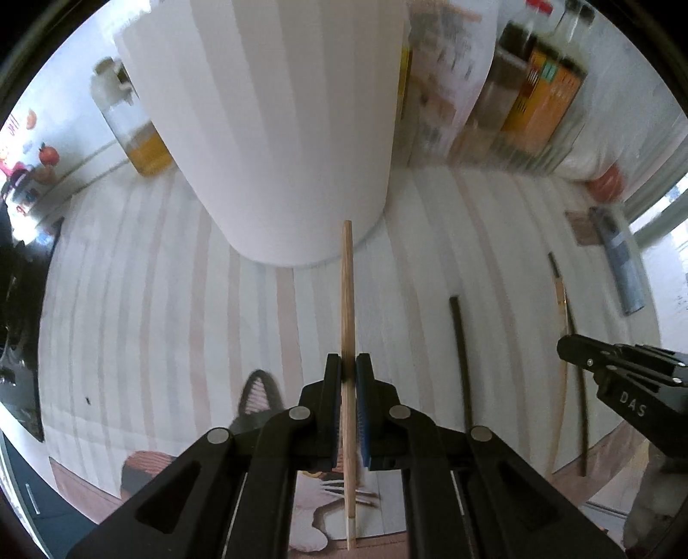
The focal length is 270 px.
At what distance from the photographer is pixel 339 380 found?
10.2 cm

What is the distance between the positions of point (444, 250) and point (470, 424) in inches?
5.85

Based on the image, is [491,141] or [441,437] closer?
[441,437]

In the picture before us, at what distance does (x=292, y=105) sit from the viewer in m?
0.085

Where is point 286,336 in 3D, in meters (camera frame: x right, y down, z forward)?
(-0.047, 0.033, 0.197)

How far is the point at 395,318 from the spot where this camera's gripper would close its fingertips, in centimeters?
8.1

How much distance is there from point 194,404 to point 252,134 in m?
0.204

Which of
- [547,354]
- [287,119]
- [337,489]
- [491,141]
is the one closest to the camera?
[287,119]

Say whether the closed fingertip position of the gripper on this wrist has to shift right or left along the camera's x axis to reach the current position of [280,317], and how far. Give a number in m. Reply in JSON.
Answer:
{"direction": "left", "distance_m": 0.052}

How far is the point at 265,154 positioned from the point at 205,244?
0.153 metres

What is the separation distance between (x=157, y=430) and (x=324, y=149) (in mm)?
262

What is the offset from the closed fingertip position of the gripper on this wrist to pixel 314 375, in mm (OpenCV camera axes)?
(-24, 27, 58)

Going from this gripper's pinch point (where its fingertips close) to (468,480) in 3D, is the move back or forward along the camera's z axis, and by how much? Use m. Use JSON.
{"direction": "back", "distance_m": 0.076}

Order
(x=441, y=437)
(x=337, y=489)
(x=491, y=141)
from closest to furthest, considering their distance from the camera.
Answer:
(x=441, y=437) → (x=337, y=489) → (x=491, y=141)

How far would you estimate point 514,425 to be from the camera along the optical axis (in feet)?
0.562

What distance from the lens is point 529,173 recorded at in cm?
24.9

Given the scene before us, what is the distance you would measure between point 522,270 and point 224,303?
0.275 metres

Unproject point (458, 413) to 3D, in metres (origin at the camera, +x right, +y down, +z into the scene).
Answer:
(0.087, 0.095, 0.177)

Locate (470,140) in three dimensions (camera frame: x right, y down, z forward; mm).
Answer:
(132, -162, 224)

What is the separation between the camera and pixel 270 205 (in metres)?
0.142

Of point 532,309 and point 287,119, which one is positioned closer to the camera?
point 287,119

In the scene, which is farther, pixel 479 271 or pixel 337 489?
pixel 479 271

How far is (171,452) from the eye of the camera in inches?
6.47

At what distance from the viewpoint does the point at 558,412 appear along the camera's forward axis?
0.171 metres

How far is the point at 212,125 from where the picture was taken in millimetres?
82

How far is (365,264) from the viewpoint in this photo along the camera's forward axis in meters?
0.214

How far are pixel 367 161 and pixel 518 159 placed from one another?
22.7 centimetres
